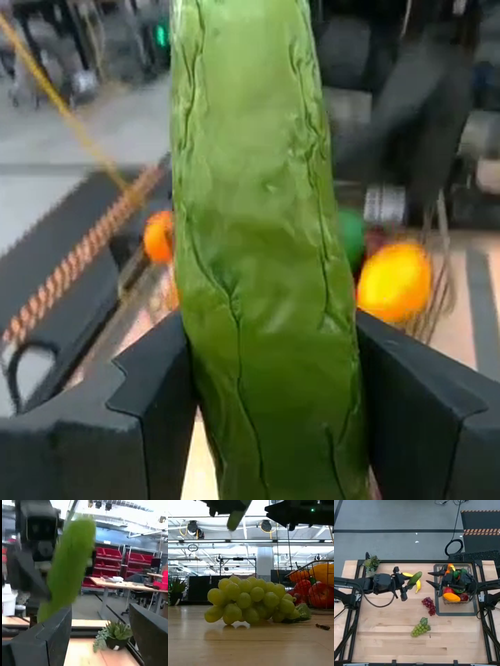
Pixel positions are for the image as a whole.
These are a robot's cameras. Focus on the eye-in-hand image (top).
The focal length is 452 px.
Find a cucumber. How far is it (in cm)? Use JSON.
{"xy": [261, 238], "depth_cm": 7.8}
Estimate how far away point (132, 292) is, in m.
0.59
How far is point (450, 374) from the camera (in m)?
0.07
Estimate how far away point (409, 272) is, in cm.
36.7
